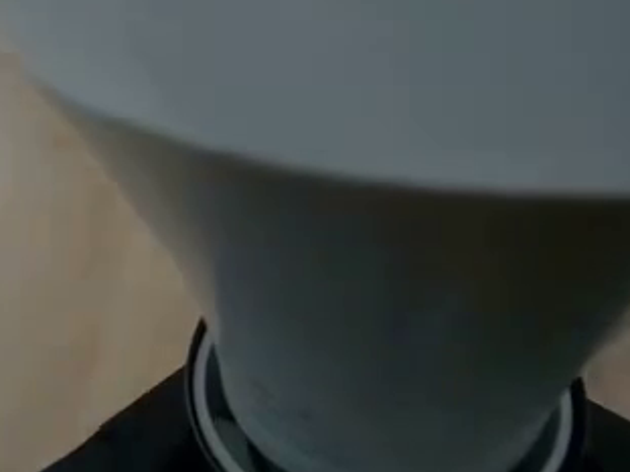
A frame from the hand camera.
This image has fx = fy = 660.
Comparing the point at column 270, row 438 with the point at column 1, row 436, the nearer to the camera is the point at column 270, row 438.
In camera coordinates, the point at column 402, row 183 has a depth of 37 mm.
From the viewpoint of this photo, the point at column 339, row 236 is 41 mm away.
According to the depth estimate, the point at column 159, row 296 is 190 mm from the camera.
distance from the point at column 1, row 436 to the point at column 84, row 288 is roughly 52 mm
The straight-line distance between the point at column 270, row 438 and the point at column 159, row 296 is 127 mm.
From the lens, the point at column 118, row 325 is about 181 mm away.
